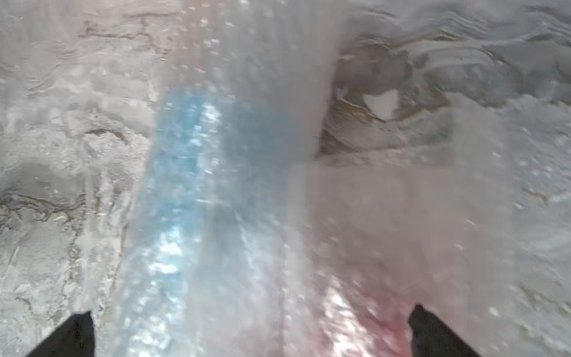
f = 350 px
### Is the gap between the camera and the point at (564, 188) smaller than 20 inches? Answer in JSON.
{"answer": true}

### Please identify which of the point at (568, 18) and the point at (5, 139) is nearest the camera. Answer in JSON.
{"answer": "point at (568, 18)"}

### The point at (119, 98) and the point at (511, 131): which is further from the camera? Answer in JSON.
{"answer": "point at (119, 98)"}

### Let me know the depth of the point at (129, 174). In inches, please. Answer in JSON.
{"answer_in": 10}

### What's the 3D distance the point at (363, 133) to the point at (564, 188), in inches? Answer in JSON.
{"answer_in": 4}

